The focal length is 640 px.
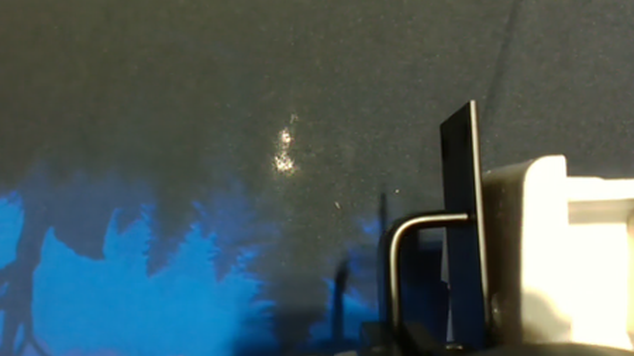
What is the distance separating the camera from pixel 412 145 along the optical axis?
376 mm

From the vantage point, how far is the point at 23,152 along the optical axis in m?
0.366

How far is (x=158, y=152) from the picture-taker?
369 mm

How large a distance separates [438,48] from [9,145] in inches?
10.16

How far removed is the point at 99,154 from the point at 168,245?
67mm

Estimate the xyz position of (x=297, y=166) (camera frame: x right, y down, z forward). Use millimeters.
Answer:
(-11, -7, 373)

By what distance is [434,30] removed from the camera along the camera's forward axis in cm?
38.1

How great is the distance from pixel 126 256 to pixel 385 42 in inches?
7.74

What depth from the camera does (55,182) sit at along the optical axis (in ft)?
1.199

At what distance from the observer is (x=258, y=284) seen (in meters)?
0.367

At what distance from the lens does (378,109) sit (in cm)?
37.7

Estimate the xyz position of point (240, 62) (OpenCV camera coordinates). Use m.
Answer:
(-0.045, -0.068, 0.375)

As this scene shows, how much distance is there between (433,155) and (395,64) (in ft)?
0.191

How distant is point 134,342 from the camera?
1.184ft

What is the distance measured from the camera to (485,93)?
1.247ft

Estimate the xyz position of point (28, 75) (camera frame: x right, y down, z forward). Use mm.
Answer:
(-169, -60, 369)

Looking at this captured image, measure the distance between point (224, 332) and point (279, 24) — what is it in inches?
7.21

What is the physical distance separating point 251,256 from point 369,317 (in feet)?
0.252
